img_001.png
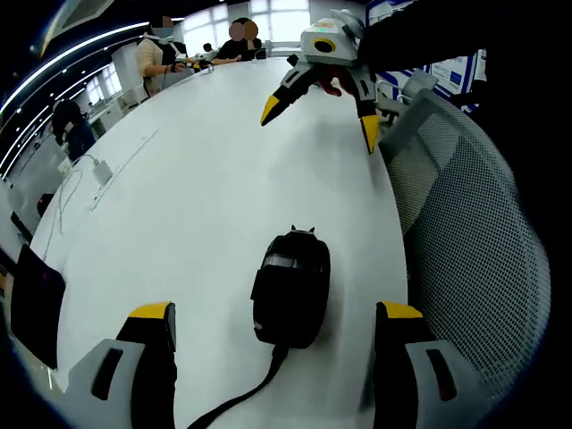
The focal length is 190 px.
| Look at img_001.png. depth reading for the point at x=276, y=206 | 24.1 centimetres |
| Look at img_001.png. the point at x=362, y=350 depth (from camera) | 13.6 centimetres |
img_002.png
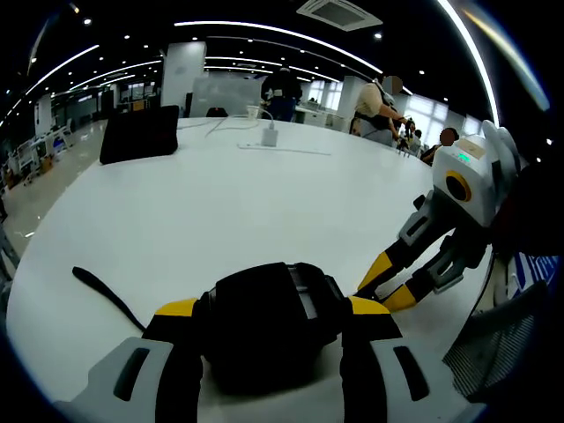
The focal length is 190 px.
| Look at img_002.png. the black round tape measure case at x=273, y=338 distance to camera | 7.1 centimetres |
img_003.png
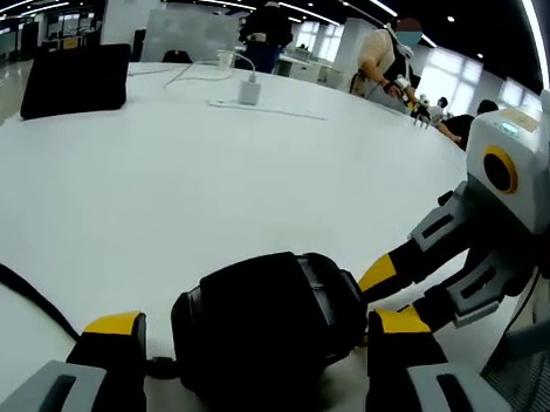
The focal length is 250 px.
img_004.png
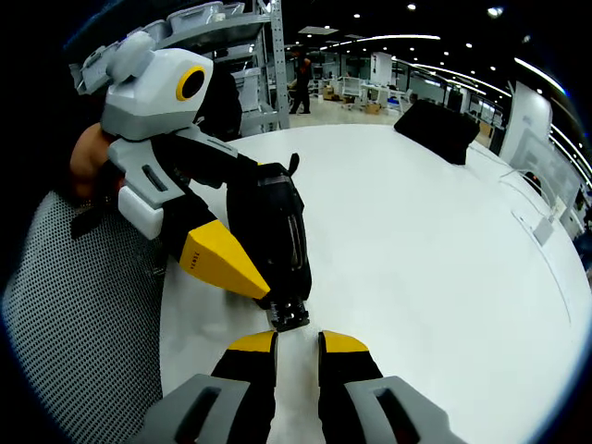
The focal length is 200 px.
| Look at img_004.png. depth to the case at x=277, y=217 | 10.8 centimetres |
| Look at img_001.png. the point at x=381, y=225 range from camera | 21.6 centimetres |
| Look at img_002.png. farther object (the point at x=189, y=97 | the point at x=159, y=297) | The point at x=189, y=97 |
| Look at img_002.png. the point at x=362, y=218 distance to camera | 30.0 centimetres |
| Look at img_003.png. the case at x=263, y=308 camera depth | 7.2 centimetres |
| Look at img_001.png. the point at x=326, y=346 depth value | 14.3 centimetres |
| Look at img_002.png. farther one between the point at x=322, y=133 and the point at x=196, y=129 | The point at x=322, y=133 |
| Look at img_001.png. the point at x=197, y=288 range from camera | 18.1 centimetres |
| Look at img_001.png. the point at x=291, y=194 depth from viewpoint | 25.2 centimetres |
